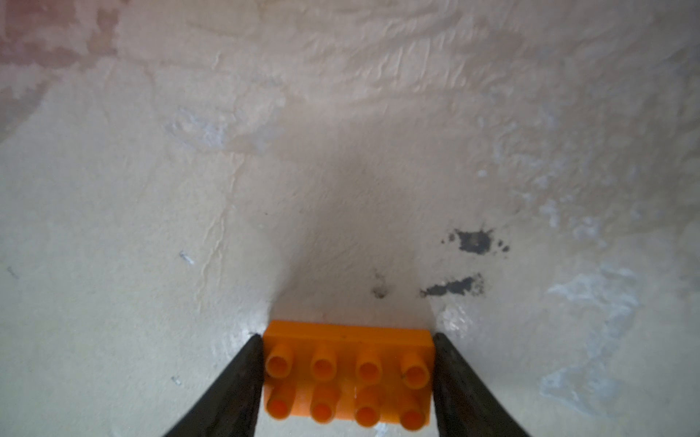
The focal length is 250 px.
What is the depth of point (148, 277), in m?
0.101
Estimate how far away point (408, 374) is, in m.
0.088
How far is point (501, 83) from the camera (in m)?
0.083
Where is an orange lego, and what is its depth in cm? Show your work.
Position in the image: (356, 374)
Edges: (265, 370), (431, 381)
Size in the image = sqrt((431 - 265)^2 + (381 - 370)^2) = 166 px
Physical size ≈ 5.8 cm
Depth = focal length * physical size / size in the image = 250 * 5.8 / 166 = 8.7 cm
